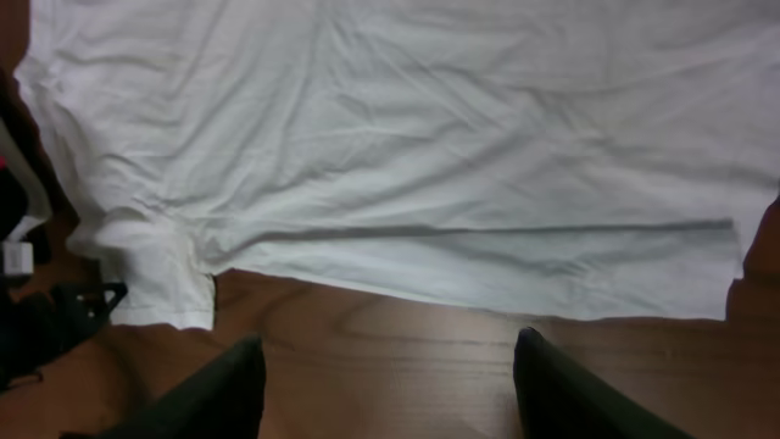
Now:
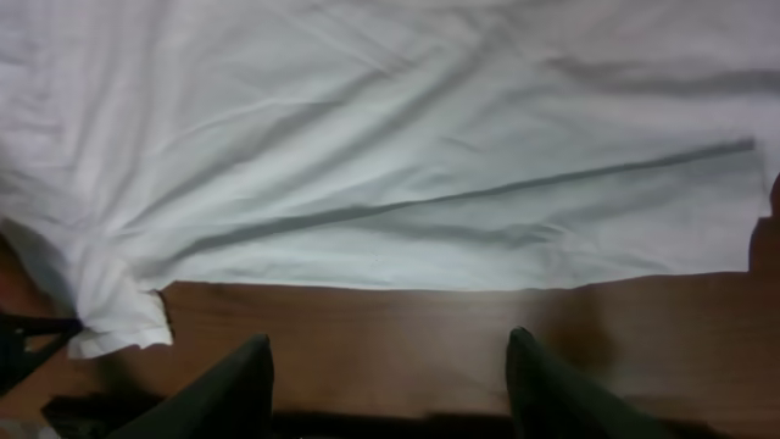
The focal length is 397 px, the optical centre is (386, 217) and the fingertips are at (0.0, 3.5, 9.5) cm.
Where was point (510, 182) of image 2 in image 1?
[548, 225]
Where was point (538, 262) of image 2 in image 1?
[563, 293]
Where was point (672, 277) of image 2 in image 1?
[665, 320]
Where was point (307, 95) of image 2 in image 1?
[401, 129]
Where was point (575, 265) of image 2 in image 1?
[593, 299]
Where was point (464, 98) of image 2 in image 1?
[526, 154]
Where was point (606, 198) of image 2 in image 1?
[623, 248]
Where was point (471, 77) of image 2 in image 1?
[533, 140]
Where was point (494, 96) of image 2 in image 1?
[548, 157]
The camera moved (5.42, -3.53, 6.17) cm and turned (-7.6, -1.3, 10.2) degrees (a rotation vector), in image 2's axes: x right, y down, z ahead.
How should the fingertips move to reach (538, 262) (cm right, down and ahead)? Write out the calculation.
In image 1: (563, 293)
Lens distortion: small
Without the rotation = (563, 293) rotated by (7.6, 1.3, -10.2) degrees = (578, 207)
Parallax in y = 207 − 262 = -55 px
Pixels from centre = 207 − 217 = -10 px
Depth = (focal length × move down − pixels from centre × move ahead) ÷ parallax = (397 × (-3.53) − (-10) × 6.17) ÷ (-55) = (-1401.41 − (-61.7)) ÷ (-55) = -1339.71 ÷ (-55) = 24.4 cm
Right of the camera = (x − centre x) × depth ÷ focal length = (538 − 386) × 24.4 ÷ 397 = 9.3 cm
Down from the camera = (y − centre y) × depth ÷ focal length = (262 − 217) × 24.4 ÷ 397 = 2.8 cm
Offset = (right, down, depth) − fingertips = (9.3, 2.8, 24.4) − (0.0, 3.5, 9.5) = (9.3, -0.7, 14.9) cm
Is that point where the fingertips would close? no
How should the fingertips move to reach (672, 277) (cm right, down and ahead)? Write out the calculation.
In image 1: (665, 320)
Lens distortion: small
Without the rotation = (665, 320) rotated by (7.6, 1.3, -10.2) degrees = (683, 216)
Parallax in y = 216 − 277 = -61 px
Pixels from centre = 216 − 217 = -1 px
Depth = (focal length × move down − pixels from centre × move ahead) ÷ parallax = (397 × (-3.53) − (-1) × 6.17) ÷ (-61) = (-1401.41 − (-6.17)) ÷ (-61) = -1395.24 ÷ (-61) = 22.9 cm
Right of the camera ≈ 16.7 cm
Down from the camera ≈ 3.5 cm
Offset = (right, down, depth) − fingertips = (16.7, 3.5, 22.9) − (0.0, 3.5, 9.5) = (16.7, 0.0, 13.4) cm
Is that point where the fingertips would close? no
